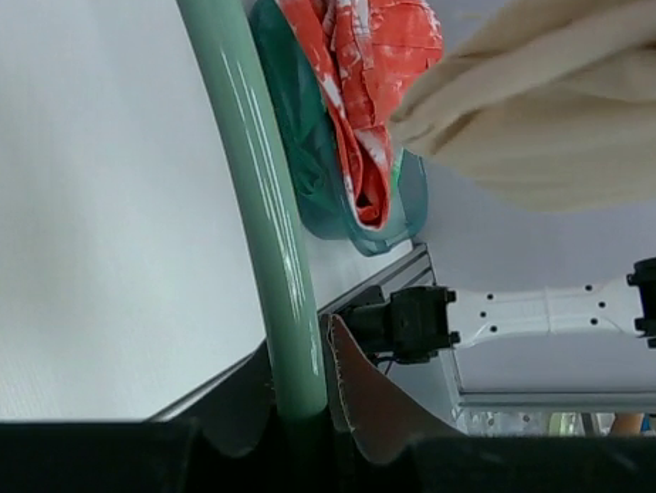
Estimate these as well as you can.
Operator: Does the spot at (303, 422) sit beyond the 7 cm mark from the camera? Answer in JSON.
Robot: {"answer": true}
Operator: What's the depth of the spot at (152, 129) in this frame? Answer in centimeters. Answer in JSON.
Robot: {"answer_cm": 50.8}
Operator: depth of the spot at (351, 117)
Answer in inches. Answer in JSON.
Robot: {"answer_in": 23.6}
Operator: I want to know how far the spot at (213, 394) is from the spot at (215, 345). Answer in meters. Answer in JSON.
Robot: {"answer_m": 0.455}
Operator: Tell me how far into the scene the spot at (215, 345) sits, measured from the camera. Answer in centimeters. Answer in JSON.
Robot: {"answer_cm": 53.2}
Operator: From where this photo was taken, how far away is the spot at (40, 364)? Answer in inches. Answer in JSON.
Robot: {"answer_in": 15.2}
